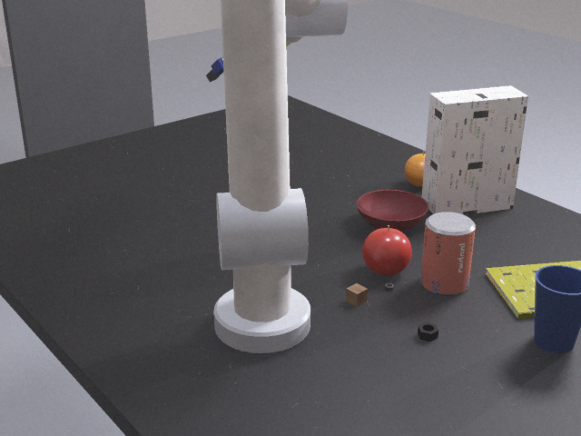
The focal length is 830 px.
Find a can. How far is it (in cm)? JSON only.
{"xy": [448, 253], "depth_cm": 122.8}
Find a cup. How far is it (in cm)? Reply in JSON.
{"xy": [557, 308], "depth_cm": 109.4}
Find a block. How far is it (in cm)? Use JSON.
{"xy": [356, 294], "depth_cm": 122.8}
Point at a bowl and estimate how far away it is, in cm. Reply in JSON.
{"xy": [392, 209], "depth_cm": 151.3}
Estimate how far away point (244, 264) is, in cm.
109.1
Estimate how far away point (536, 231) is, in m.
1.455
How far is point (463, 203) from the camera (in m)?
1.498
